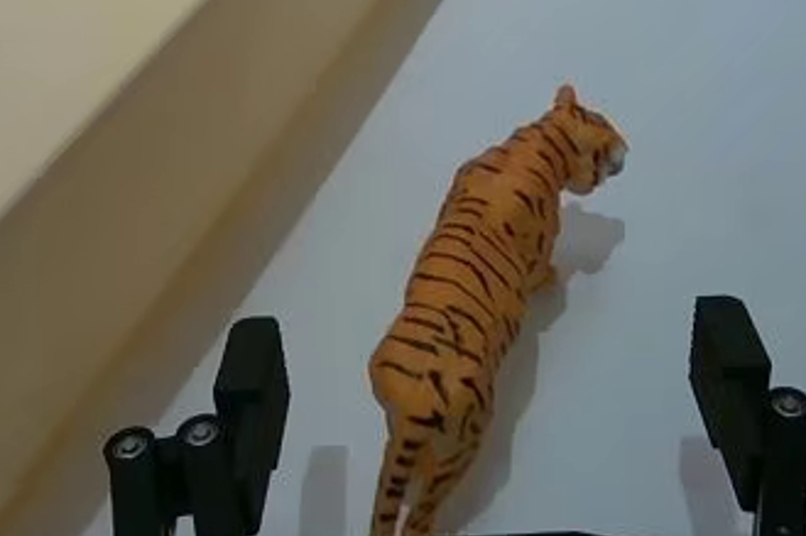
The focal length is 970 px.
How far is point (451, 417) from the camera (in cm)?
17.2
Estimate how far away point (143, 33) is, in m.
0.303
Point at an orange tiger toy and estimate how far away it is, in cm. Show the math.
Position in the image: (481, 253)
Edges: (375, 496), (576, 96)
Size in pixels = sqrt((576 - 375)^2 + (496 - 96)^2) = 448 px
Physical size: about 9.5 cm
Depth = focal length * physical size / size in pixels = 970 * 9.5 / 448 = 20.6 cm
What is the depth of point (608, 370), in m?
0.234
